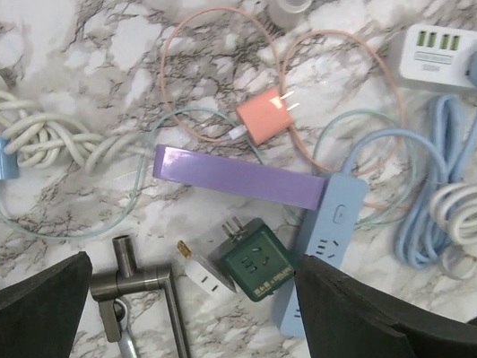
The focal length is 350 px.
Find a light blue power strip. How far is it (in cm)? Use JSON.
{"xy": [327, 228], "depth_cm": 34.2}
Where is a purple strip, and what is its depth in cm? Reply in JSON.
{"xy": [221, 174], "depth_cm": 32.0}
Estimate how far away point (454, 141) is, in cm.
33.6
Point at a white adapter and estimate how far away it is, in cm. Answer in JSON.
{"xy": [429, 57], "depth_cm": 32.3}
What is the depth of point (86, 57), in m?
0.35
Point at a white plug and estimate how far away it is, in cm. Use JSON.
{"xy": [203, 274], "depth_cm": 32.2}
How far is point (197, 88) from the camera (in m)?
0.36
